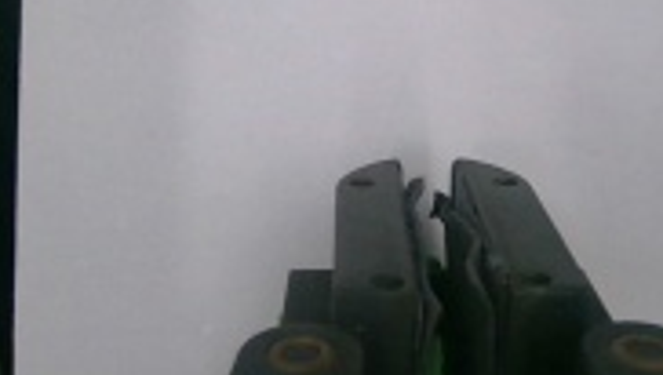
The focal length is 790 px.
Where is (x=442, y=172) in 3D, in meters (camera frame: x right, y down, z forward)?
(0.017, -0.002, 0.117)

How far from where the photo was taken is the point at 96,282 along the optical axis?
120 mm

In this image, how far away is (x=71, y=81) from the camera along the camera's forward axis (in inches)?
4.83

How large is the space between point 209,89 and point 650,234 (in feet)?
0.23

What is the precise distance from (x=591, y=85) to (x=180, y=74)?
0.203 feet

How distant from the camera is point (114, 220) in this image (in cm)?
12.1

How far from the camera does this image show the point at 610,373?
0.210 ft

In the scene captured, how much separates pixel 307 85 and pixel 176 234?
30mm

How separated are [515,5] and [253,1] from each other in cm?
4.0

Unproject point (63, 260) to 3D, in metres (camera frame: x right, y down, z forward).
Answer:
(-0.040, 0.011, 0.121)

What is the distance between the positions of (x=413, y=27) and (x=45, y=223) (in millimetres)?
63

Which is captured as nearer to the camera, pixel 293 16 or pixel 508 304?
pixel 508 304

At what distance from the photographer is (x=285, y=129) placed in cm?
12.0

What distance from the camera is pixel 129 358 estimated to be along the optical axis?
119mm

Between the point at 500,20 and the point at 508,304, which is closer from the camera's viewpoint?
the point at 508,304

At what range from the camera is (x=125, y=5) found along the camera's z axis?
0.403 ft

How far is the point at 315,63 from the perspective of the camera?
120mm

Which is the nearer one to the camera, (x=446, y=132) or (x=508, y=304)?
(x=508, y=304)

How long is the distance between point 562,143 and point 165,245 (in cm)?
6.1

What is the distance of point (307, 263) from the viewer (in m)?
0.12

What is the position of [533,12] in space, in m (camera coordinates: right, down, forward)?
(0.030, -0.026, 0.118)
